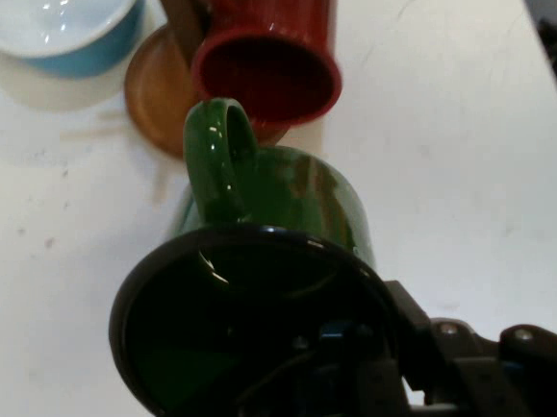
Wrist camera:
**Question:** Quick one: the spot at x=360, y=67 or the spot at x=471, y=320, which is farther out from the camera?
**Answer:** the spot at x=360, y=67

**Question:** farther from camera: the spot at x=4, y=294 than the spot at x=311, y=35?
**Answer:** yes

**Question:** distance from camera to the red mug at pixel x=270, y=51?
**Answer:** roughly 45.7 centimeters

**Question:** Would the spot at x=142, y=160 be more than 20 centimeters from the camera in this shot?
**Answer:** yes

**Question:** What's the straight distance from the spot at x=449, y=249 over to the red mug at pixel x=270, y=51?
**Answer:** roughly 20.4 centimeters

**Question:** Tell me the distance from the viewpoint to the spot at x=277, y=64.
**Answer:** roughly 45.6 centimeters

